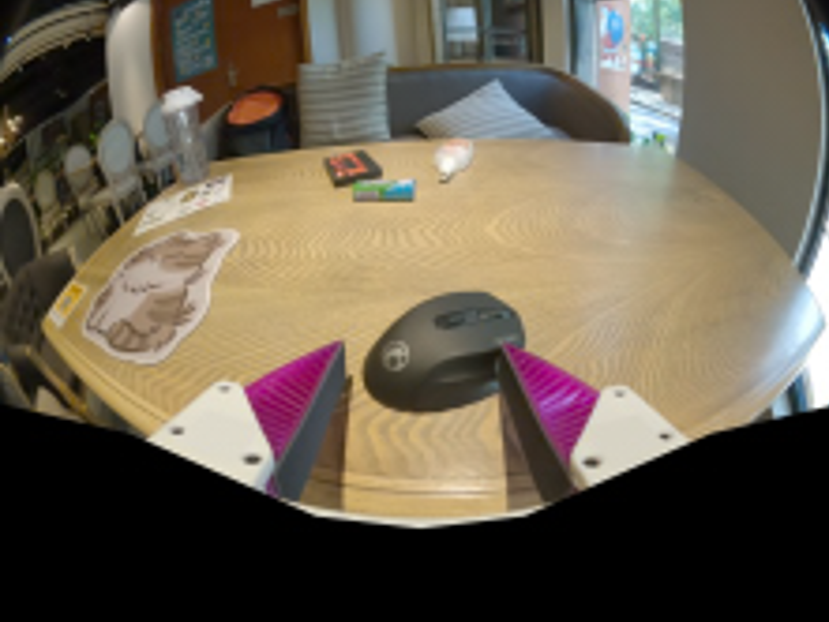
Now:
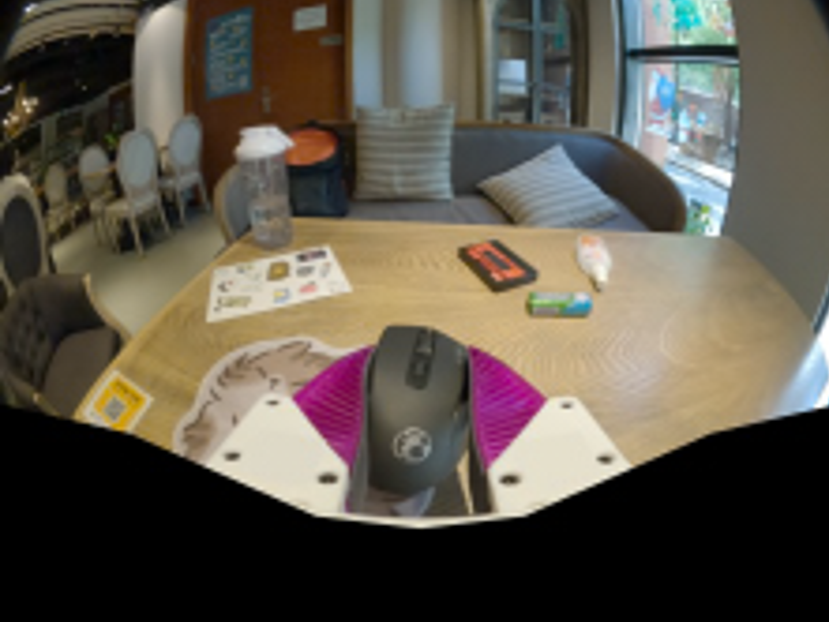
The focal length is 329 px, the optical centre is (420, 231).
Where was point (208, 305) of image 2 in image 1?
[136, 226]
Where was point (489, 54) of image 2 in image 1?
[436, 5]
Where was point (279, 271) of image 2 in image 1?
[190, 196]
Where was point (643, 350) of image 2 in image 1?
[461, 226]
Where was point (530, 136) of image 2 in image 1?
[467, 74]
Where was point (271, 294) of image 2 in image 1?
[178, 210]
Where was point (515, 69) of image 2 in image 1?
[464, 16]
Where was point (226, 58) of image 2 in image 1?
[192, 41]
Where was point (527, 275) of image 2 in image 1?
[370, 171]
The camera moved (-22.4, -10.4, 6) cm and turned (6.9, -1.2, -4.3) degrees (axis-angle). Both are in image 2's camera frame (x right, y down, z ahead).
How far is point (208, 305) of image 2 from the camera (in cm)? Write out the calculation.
Same point in image 1: (136, 226)
Lens distortion: too large to triangulate
Depth by eye ~ 40.6 cm
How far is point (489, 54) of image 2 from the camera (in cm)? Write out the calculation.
Same point in image 1: (436, 5)
Lens distortion: too large to triangulate
Depth by eye ~ 211.1 cm
